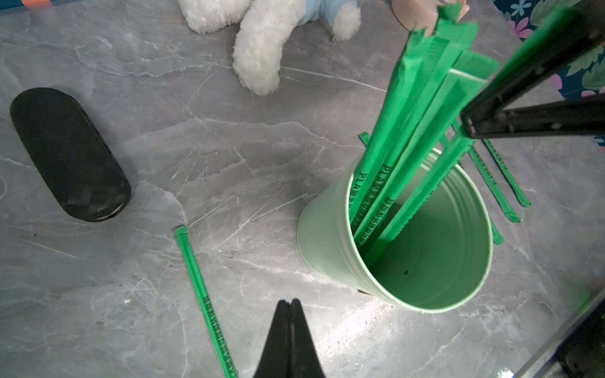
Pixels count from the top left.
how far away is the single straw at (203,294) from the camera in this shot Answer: 241mm
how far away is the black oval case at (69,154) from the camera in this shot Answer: 224mm
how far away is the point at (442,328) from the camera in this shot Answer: 273mm
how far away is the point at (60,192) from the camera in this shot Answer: 214mm
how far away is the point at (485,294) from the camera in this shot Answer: 293mm
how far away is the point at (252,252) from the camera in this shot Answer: 261mm
